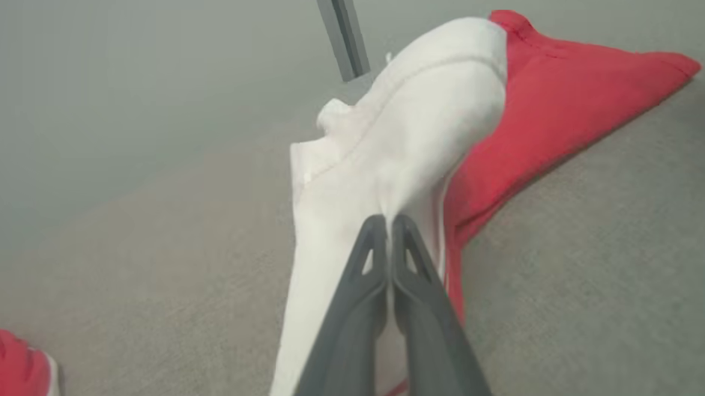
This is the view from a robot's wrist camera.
Operator: Depth check: which is nearer the camera, point (350,55) or point (520,272)?
Robot: Point (520,272), it seems.
Operator: Depth of point (284,186) from the viewer? (Unit: metres)
Robot: Close to 0.30 metres.
Operator: Which is farther away in this picture, point (700,277) or point (160,284)?
Robot: It's point (160,284).
Operator: Give the 3D distance separating point (1,324) and point (520,272). (Unit: metres)
Robot: My estimate is 0.36 metres.
Operator: For the log: distance between point (284,186) and point (273,158)? (Unit: metres)
Robot: 0.06 metres
Operator: Estimate the real-world distance between point (700,277) and point (350,55). (Unit: metres)
Robot: 0.72 metres or so.
Operator: Point (1,324) is how far from the camera? (Unit: metres)
Robot: Roughly 0.29 metres.
Operator: Depth of point (273,158) from the viewer? (Unit: metres)
Robot: Close to 0.35 metres.
